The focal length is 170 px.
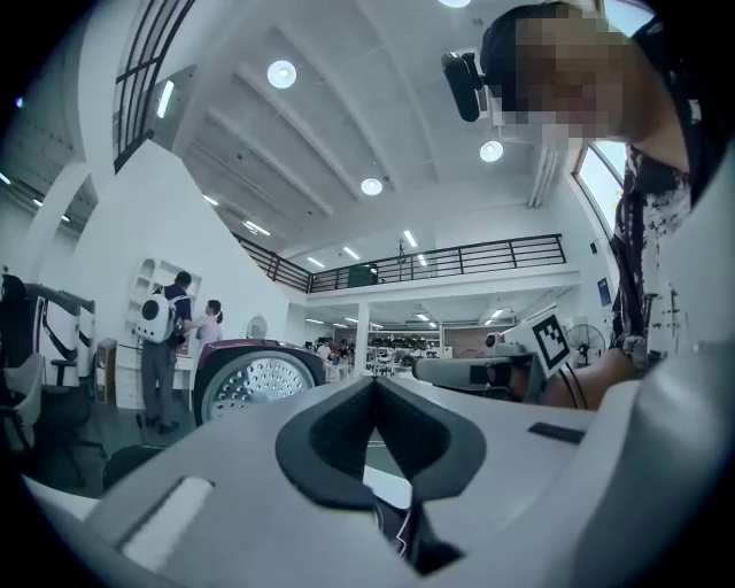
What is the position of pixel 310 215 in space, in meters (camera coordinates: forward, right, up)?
(6.877, -2.514, 3.296)

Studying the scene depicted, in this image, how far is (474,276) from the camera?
366.1cm

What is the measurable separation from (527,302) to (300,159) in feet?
30.042

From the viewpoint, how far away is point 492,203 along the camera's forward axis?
4042mm

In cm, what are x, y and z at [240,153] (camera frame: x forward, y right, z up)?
(382.4, -404.6, 437.3)

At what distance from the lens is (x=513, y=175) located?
3776 mm

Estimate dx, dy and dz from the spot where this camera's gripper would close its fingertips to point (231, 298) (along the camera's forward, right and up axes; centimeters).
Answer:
(250.0, -245.4, -5.2)

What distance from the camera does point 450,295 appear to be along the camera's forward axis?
389.7cm

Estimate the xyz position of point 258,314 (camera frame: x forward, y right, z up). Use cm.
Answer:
(310.3, -219.4, -43.9)

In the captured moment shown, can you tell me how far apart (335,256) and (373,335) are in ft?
16.213

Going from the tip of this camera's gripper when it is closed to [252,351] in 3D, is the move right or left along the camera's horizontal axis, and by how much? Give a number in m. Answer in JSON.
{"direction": "left", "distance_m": 0.212}

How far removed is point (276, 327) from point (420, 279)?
355.6cm

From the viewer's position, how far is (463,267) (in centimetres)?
401.3

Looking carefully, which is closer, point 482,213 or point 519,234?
point 519,234

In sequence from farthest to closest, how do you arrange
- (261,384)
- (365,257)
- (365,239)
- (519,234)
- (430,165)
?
1. (365,257)
2. (365,239)
3. (430,165)
4. (519,234)
5. (261,384)

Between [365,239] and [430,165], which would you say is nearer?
[430,165]

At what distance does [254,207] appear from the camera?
20.057ft

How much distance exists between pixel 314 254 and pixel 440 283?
635.0cm

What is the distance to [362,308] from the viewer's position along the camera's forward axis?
4929mm

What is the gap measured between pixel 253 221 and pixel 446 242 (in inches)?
305.61

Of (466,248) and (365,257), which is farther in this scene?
(365,257)

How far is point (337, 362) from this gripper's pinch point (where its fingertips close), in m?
5.783

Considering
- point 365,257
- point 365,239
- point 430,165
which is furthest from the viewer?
point 365,257

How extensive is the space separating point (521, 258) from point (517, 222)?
1.131 m

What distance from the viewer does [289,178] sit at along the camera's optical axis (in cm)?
494.4

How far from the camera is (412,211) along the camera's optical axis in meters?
5.207

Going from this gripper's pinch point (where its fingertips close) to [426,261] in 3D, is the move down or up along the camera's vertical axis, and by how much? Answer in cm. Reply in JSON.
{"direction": "up", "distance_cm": 91.4}
